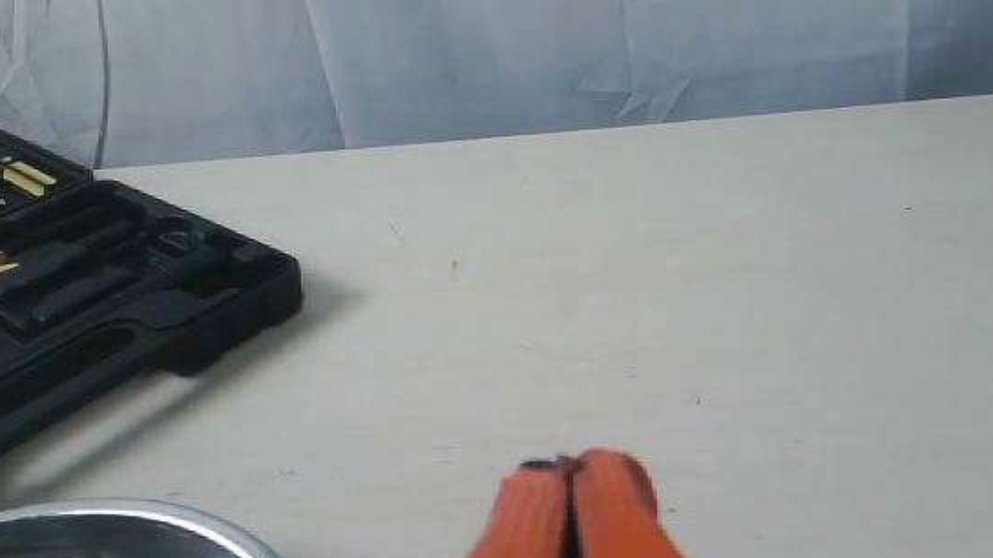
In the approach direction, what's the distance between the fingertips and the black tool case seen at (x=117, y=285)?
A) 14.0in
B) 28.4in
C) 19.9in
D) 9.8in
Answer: A
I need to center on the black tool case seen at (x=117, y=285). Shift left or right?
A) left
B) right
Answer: A
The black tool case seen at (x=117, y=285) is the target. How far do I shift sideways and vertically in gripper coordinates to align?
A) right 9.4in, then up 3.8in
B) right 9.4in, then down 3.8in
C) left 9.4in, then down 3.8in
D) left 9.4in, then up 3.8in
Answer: C
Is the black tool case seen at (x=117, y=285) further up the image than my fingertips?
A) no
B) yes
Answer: B
